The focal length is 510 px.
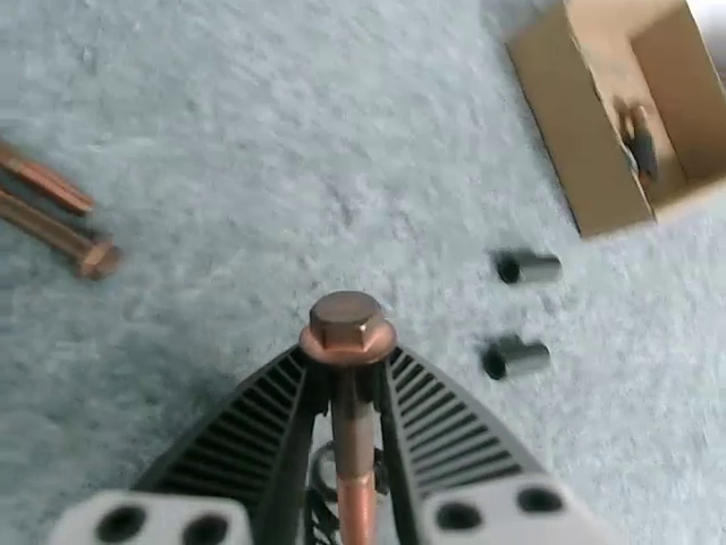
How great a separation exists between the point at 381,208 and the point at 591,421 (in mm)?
185

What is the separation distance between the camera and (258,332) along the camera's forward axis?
0.230 meters

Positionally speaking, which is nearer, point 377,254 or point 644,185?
point 377,254

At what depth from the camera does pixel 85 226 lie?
0.206 meters

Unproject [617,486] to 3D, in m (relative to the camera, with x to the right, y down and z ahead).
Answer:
(0.155, 0.131, 0.314)

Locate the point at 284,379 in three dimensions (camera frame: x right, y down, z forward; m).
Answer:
(-0.017, 0.024, 0.112)

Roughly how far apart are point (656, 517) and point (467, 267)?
0.203 metres

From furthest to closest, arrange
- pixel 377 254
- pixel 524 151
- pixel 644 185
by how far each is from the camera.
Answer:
pixel 644 185, pixel 524 151, pixel 377 254

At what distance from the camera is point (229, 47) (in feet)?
0.841

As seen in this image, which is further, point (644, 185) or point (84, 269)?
point (644, 185)

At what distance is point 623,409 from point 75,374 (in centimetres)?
31.2

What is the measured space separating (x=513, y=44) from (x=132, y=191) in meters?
0.267

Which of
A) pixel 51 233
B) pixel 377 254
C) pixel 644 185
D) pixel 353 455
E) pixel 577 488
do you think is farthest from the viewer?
pixel 644 185

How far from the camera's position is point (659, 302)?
375 mm

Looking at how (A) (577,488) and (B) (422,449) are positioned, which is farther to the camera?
(A) (577,488)

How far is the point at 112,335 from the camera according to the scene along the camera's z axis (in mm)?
202

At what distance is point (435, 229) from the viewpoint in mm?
291

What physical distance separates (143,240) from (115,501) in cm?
16.0

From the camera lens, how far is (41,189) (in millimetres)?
197

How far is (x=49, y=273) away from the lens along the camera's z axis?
0.196 m

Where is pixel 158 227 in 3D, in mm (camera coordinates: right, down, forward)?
(-88, -19, 219)

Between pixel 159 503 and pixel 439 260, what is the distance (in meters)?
0.229

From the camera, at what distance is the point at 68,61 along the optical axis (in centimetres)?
21.8
